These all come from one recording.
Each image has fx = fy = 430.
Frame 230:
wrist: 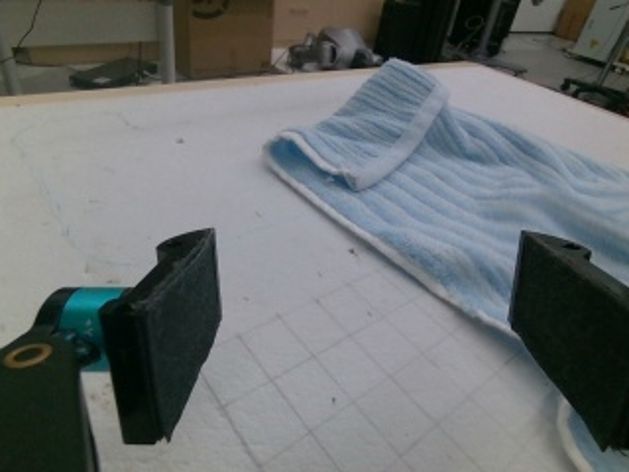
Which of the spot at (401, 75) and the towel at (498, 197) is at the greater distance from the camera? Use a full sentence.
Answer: Checking the spot at (401, 75) against the towel at (498, 197), the farther from the camera turns out to be the spot at (401, 75).
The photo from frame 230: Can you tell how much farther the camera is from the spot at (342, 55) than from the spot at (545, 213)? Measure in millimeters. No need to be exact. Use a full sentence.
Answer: Taking the spot at (545, 213) as the reference, the spot at (342, 55) is farther away by 2010 mm.
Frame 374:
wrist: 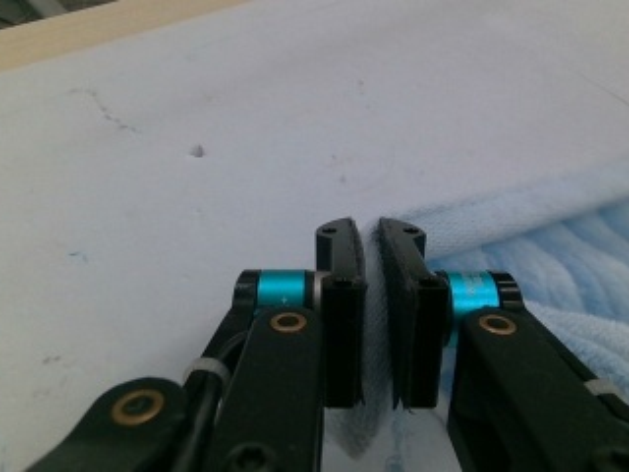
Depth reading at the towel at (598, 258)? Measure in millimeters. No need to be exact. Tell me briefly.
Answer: The towel at (598, 258) sits 145 mm from the camera.
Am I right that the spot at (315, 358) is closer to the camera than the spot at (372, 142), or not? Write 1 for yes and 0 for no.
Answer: 1
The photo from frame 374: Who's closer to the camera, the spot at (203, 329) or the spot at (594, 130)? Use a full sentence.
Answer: Depth-wise, of the spot at (203, 329) and the spot at (594, 130), the nearer is the spot at (203, 329).
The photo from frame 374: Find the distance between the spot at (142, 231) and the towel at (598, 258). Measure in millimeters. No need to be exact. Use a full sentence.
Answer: Between the spot at (142, 231) and the towel at (598, 258), the distance is 159 mm.
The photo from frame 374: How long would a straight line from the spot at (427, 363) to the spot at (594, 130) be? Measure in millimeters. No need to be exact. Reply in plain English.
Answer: Straight-line distance, the spot at (427, 363) to the spot at (594, 130): 169 mm.
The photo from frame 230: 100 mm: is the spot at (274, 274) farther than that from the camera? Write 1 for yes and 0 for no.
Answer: 1
